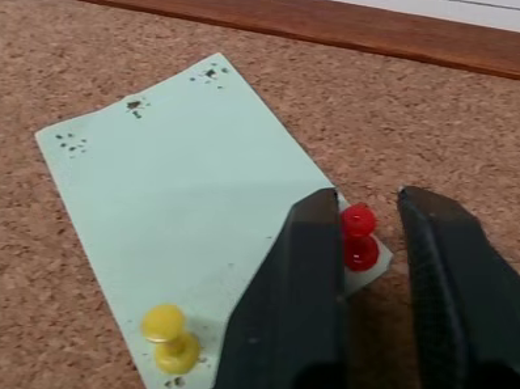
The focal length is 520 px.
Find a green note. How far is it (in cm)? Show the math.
Pixel: (199, 218)
Edges: (95, 277), (324, 175)
Apparent size = √((324 − 95)² + (277 − 175)²) = 251 px
True size ≈ 5.1 cm
Depth = focal length × true size / apparent size = 520 × 5.1 / 251 = 10.6 cm
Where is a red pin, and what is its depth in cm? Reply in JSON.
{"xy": [356, 231], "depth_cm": 9.3}
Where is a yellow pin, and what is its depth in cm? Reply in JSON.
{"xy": [173, 337], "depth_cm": 8.2}
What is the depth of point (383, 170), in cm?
11.6
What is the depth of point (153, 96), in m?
0.132
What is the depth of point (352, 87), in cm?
13.4
